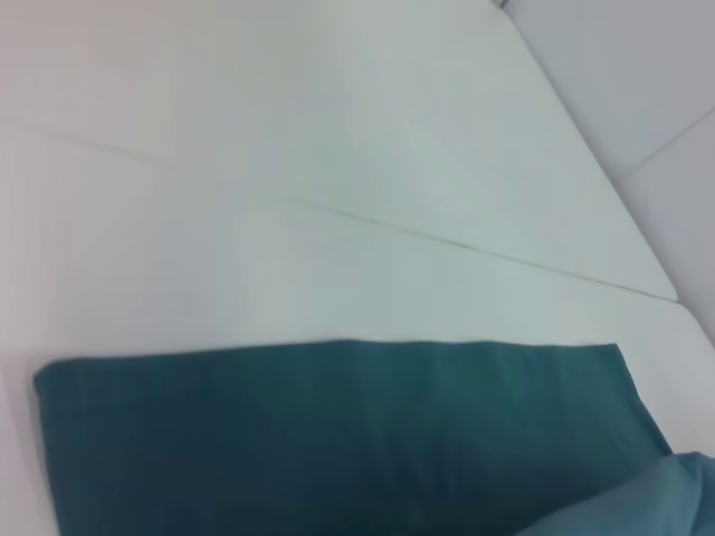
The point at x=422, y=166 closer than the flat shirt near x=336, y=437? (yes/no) No
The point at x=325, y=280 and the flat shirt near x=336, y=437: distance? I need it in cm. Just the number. 10.7
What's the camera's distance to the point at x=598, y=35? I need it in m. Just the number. 1.026
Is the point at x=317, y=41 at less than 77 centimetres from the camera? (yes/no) Yes
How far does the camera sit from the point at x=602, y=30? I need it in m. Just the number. 1.019
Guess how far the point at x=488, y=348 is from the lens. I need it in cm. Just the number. 49.8
